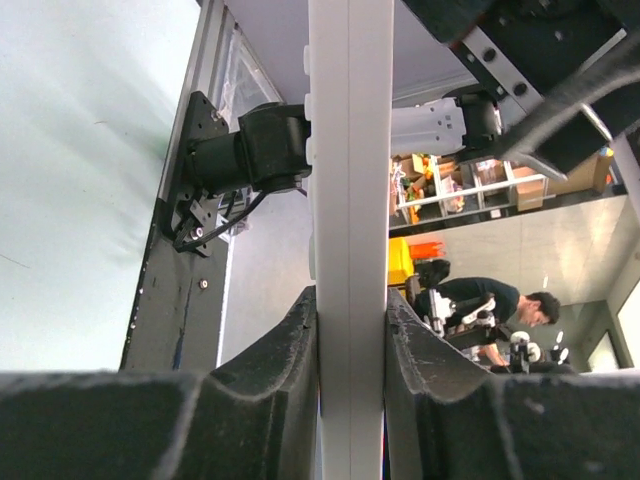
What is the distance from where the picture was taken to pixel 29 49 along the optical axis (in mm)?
344

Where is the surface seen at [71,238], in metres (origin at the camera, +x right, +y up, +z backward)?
(-0.189, 0.001, -0.346)

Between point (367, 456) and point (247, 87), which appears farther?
point (247, 87)

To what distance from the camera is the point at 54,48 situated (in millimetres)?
365

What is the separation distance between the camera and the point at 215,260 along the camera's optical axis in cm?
50.7

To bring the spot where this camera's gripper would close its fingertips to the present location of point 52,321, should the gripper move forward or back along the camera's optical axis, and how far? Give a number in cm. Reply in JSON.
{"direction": "forward", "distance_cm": 16.9}

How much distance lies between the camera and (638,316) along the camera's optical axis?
4.014 metres

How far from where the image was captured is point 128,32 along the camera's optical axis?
0.451m

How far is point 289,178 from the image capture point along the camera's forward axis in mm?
446

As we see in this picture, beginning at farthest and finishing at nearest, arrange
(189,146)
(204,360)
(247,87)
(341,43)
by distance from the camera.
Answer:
(247,87) → (189,146) → (204,360) → (341,43)

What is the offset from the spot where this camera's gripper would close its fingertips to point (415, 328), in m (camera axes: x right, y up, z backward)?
(0.010, -0.002, 0.049)

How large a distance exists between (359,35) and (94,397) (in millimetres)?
87

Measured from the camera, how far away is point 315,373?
110 millimetres

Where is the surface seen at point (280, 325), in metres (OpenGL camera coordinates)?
(-0.009, -0.021, -0.106)

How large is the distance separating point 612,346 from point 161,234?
510.5 centimetres

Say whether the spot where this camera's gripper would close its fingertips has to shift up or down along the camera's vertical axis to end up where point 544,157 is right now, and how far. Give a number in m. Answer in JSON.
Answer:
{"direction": "up", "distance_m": 0.052}

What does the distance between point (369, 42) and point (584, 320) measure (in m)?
5.266

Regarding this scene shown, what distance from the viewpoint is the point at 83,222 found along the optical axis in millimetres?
358

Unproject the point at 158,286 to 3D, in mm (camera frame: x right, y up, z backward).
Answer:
(-151, -44, -419)

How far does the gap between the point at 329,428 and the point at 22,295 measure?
0.880 ft

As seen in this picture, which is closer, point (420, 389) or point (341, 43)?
point (420, 389)

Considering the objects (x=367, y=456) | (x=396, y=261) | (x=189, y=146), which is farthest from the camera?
(x=396, y=261)

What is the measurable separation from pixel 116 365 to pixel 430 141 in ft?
1.271

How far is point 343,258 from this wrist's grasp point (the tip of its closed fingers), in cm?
4.1

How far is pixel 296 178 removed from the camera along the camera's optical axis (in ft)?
1.480

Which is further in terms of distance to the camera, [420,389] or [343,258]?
[343,258]

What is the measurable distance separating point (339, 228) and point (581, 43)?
14.5 cm
